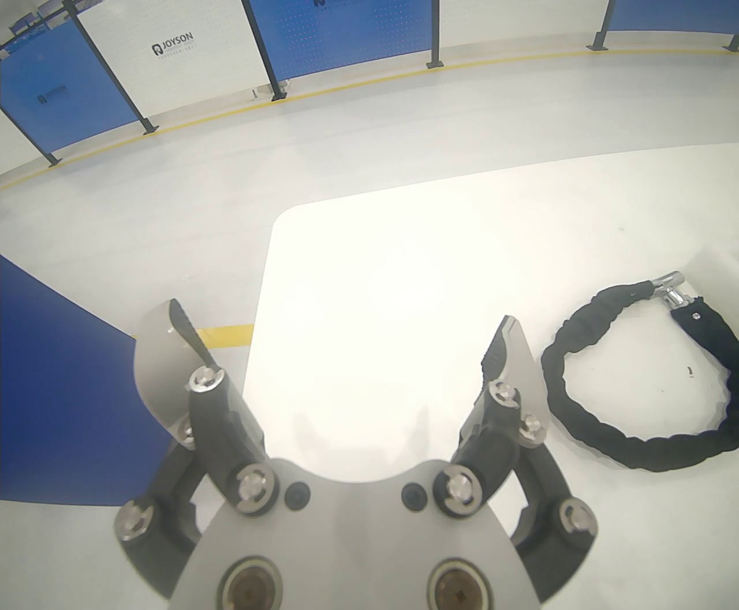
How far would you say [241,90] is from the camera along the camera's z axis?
8.463 feet

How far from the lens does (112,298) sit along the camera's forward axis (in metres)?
1.473

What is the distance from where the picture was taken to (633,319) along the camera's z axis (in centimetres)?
29.4

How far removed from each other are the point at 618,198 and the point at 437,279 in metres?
0.318

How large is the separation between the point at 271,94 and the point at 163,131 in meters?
1.222

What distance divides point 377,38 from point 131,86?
239.8 centimetres

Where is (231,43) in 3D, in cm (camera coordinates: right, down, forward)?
(-111.1, -227.7, 223.9)

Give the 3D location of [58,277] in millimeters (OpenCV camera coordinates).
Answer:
(-1994, -181, 1690)

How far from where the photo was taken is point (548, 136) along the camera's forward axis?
5.126 feet

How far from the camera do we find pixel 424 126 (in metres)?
1.842

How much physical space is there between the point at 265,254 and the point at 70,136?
343.8 cm

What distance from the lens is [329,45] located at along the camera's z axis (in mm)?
2291

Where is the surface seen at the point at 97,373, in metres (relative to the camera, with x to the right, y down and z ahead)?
(-0.632, 0.165, 0.630)

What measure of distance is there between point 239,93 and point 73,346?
3073 mm

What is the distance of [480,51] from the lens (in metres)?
2.330

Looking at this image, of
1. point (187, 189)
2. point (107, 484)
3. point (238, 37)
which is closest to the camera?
point (107, 484)

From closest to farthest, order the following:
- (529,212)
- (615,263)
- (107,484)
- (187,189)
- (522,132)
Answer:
1. (615,263)
2. (529,212)
3. (107,484)
4. (522,132)
5. (187,189)

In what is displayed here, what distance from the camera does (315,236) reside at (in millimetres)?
460

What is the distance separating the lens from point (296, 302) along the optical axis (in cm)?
39.4

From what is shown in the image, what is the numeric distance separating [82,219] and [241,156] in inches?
53.88

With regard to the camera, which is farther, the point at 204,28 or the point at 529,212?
the point at 204,28

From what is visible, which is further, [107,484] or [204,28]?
[204,28]
